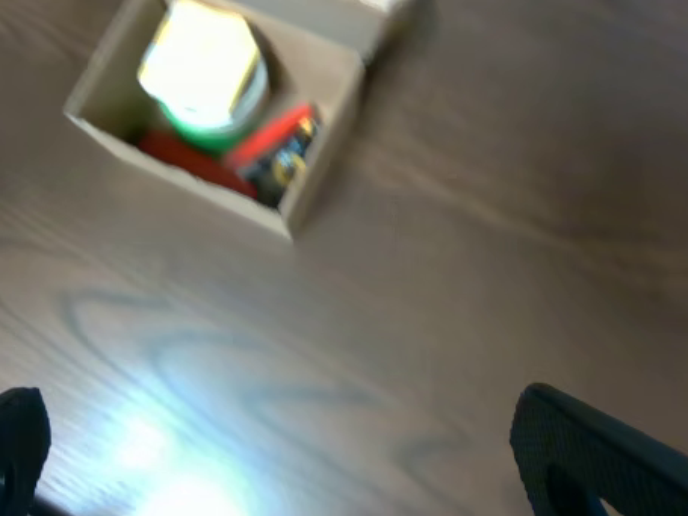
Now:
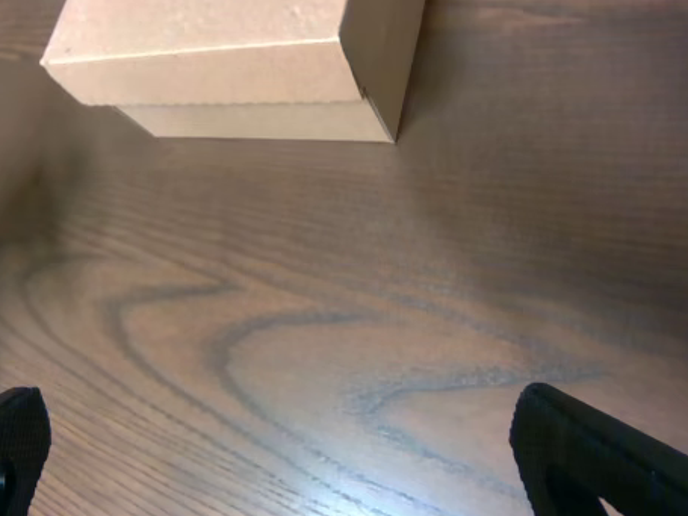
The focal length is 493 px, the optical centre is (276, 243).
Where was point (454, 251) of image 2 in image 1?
[317, 318]
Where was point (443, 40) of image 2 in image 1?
[342, 174]
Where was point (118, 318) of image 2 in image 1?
[70, 307]
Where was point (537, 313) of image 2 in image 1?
[352, 364]
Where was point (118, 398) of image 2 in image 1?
[66, 367]
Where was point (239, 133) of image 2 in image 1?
[190, 192]
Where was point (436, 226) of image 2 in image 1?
[310, 300]
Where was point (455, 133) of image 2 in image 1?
[334, 243]
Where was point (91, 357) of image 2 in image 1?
[43, 333]
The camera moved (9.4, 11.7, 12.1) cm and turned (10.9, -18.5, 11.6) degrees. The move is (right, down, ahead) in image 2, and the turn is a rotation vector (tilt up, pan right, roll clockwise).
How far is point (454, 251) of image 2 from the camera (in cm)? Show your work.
In image 1: (317, 318)
Lens distortion: small
Corrected for the turn = (317, 318) rotated by (-10.9, 18.5, -11.6) degrees = (521, 401)
Disparity in y = 401 - 251 = 150 px
Pixels from centre = 401 - 243 = 158 px
Depth = (focal length * move down - pixels from centre * move ahead) / disparity = (493 * 11.7 - 158 * 12.1) / 150 = (5768.1 - 1911.8) / 150 = 3856.3 / 150 = 25.7 cm
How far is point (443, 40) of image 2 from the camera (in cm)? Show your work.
In image 1: (342, 174)
Lens distortion: small
Corrected for the turn = (342, 174) rotated by (-10.9, 18.5, -11.6) degrees = (508, 236)
Disparity in y = 236 - 40 = 196 px
Pixels from centre = 236 - 243 = -7 px
Depth = (focal length * move down - pixels from centre * move ahead) / disparity = (493 * 11.7 - (-7) * 12.1) / 196 = (5768.1 - (-84.7)) / 196 = 5852.8 / 196 = 29.9 cm
